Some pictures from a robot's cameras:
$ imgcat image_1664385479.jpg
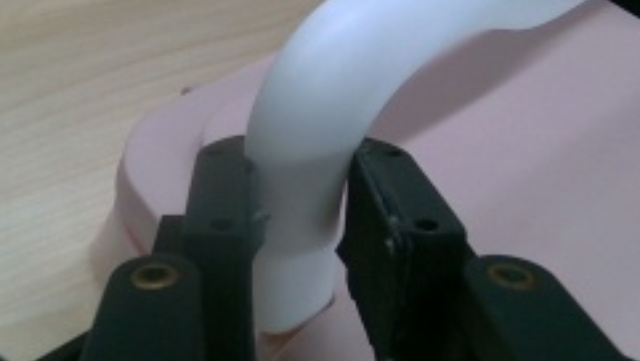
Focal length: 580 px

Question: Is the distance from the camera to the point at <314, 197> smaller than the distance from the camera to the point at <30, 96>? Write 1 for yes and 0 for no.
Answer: 1

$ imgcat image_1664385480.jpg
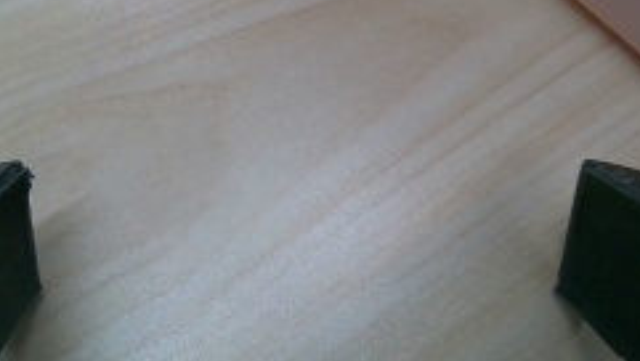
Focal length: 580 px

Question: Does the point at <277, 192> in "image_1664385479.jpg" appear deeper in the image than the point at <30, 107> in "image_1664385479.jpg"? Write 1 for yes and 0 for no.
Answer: 0

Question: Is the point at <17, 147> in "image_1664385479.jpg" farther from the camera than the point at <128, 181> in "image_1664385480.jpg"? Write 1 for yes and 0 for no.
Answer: 1

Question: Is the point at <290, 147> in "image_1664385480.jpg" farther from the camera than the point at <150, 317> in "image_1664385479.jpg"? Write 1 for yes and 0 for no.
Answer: 1

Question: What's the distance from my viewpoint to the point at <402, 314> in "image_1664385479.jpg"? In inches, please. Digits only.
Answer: 3.3

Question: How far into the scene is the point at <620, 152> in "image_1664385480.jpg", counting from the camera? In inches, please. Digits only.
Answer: 4.7

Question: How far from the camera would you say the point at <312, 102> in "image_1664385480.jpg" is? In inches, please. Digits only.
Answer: 4.6

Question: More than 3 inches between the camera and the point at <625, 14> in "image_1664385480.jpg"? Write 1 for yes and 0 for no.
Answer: 1

